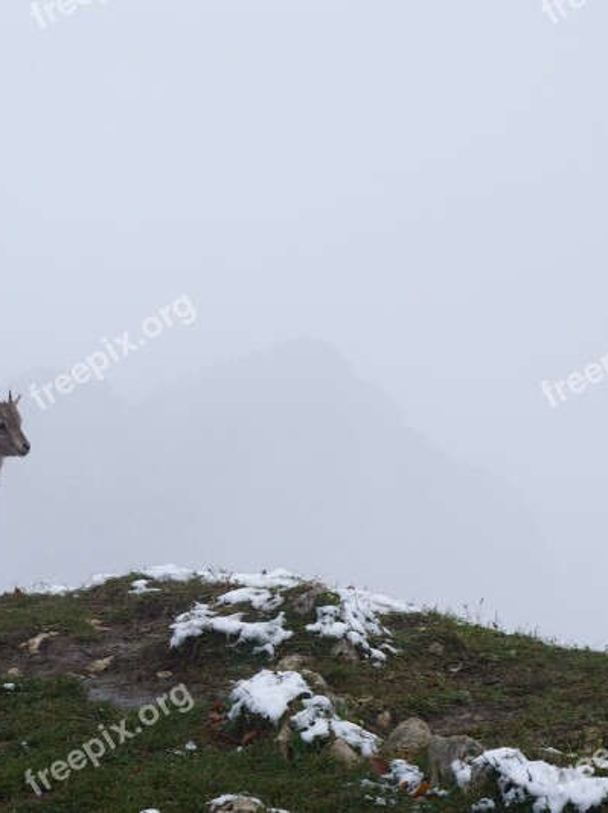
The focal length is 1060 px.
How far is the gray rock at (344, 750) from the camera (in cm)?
839.8
